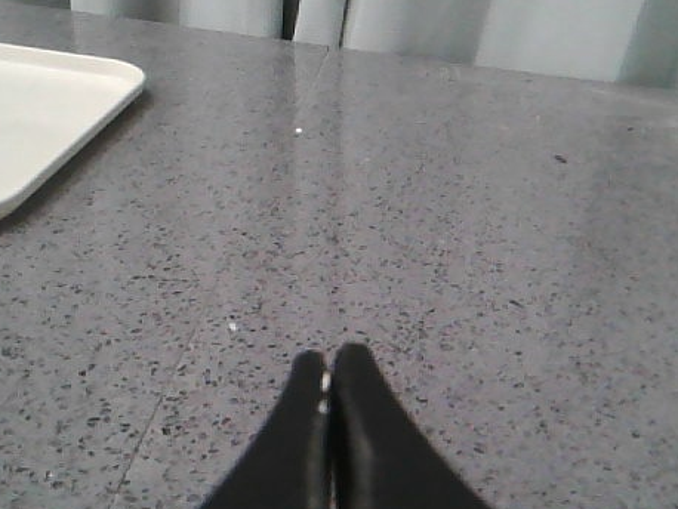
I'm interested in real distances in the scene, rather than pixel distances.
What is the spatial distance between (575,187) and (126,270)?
250 millimetres

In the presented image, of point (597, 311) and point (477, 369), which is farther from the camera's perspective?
point (597, 311)

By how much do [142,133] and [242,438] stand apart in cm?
23.9

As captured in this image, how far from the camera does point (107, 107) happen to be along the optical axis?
0.400 m

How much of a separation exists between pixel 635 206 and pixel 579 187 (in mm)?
31

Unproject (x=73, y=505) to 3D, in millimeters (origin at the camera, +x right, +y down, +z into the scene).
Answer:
(-70, 66, 196)

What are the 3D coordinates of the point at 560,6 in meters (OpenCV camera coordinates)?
(0.183, -0.206, 0.592)

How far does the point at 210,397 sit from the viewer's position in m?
0.235

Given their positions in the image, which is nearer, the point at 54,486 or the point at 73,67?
the point at 54,486

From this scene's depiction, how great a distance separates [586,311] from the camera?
30.0cm

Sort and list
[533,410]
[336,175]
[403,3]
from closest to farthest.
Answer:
[533,410]
[336,175]
[403,3]

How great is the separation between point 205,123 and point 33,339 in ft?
0.701

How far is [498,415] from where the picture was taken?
0.242 metres

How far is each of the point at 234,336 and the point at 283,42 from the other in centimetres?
40.4

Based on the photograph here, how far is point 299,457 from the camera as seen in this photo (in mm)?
83

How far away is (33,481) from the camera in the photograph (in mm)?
202

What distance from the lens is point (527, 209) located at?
37.6 cm

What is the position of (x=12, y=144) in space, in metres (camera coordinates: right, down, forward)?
(-0.170, -0.057, 0.375)

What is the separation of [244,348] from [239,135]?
197mm

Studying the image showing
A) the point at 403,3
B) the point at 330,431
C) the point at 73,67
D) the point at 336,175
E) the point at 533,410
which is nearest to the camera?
the point at 330,431

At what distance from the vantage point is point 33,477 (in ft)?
0.665

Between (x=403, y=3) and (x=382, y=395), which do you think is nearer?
(x=382, y=395)

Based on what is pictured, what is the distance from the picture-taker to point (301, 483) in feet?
0.256
